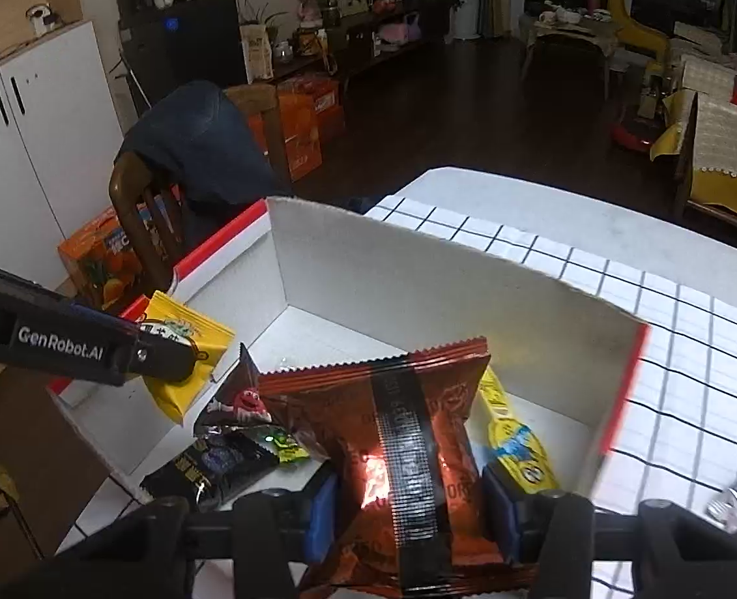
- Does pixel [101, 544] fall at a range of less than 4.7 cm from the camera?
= no
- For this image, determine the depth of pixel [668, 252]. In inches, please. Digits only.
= 17.4
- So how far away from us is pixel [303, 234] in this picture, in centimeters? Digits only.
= 35.5
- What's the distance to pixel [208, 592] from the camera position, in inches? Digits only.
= 9.4
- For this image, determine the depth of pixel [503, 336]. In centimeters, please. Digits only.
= 30.2
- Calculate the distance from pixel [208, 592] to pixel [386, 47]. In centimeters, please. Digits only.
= 354.5
